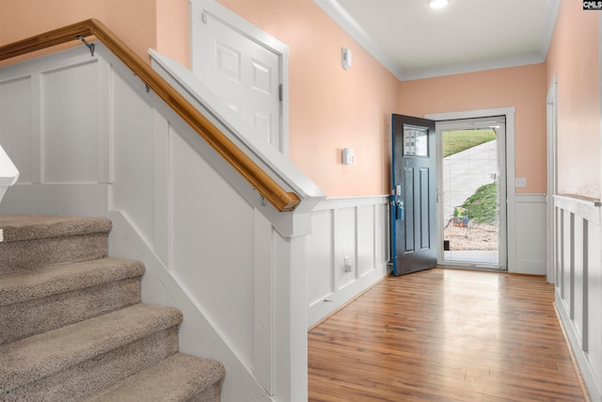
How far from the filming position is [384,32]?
425cm

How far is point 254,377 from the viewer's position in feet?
5.16

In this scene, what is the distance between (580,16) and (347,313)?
2470 mm

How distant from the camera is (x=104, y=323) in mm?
1548

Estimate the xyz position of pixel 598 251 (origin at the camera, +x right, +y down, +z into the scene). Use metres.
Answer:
(1.27, 0.22, 1.87)

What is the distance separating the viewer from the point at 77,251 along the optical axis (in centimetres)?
180

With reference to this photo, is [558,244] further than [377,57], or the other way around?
[377,57]

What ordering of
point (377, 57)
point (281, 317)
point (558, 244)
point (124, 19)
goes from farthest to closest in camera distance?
point (377, 57), point (558, 244), point (124, 19), point (281, 317)

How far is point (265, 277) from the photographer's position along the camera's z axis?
1533 millimetres

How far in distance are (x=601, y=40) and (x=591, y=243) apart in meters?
0.90

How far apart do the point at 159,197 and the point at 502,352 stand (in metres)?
2.13

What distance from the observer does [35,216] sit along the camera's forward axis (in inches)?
83.0

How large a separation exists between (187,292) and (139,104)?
0.81 metres

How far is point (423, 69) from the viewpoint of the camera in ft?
18.0

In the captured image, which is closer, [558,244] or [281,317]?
[281,317]

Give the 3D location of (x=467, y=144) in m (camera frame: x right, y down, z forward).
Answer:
(2.08, -0.70, 5.45)

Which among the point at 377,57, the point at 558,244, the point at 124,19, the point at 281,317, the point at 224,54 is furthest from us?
the point at 377,57

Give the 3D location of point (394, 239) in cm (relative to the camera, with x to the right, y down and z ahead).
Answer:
(104, 43, 487)

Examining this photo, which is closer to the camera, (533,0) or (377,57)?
(533,0)

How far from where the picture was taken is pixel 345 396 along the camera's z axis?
2.04 metres

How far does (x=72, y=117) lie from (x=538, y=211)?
477 cm

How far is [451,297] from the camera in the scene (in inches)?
154

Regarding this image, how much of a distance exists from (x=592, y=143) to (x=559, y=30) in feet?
6.38
